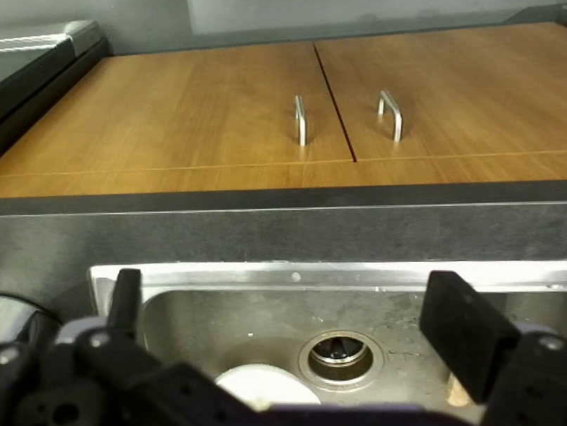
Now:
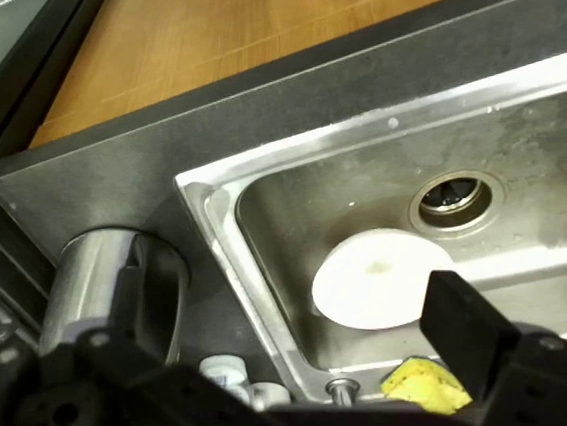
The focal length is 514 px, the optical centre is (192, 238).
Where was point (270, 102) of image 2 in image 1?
[195, 226]
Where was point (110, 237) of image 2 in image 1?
[9, 306]
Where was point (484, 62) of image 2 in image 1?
[379, 248]
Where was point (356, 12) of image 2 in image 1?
[290, 170]
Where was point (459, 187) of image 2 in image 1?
[347, 345]
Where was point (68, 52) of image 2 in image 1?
[30, 118]
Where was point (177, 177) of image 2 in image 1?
[92, 269]
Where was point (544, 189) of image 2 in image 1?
[416, 368]
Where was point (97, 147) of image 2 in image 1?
[24, 218]
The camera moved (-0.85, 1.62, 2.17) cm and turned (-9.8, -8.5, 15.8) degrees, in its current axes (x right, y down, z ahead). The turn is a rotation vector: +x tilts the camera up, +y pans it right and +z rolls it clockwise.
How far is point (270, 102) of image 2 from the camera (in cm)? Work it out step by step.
Same point in image 1: (195, 226)
Lens distortion: small
With the camera's turn undone = (195, 226) rotated by (9.8, 8.5, -15.8) degrees = (256, 126)
Disparity in y = 126 − 102 = 24 px
Pixels from centre = 126 − 238 = -112 px
Depth = (focal length × move down − pixels from centre × move ahead) ÷ disparity = (514 × 1.62 − (-112) × 2.17) ÷ 24 = (832.68 − (-243.04)) ÷ 24 = 1075.72 ÷ 24 = 44.8 cm
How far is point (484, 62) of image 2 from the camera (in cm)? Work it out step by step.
Same point in image 1: (379, 248)
Lens distortion: small
With the camera's turn undone = (379, 248) rotated by (9.8, 8.5, -15.8) degrees = (458, 91)
Disparity in y = 91 − 62 = 29 px
Pixels from centre = 91 − 238 = -147 px
Depth = (focal length × move down − pixels from centre × move ahead) ÷ disparity = (514 × 1.62 − (-147) × 2.17) ÷ 29 = (832.68 − (-318.99)) ÷ 29 = 1151.67 ÷ 29 = 39.7 cm
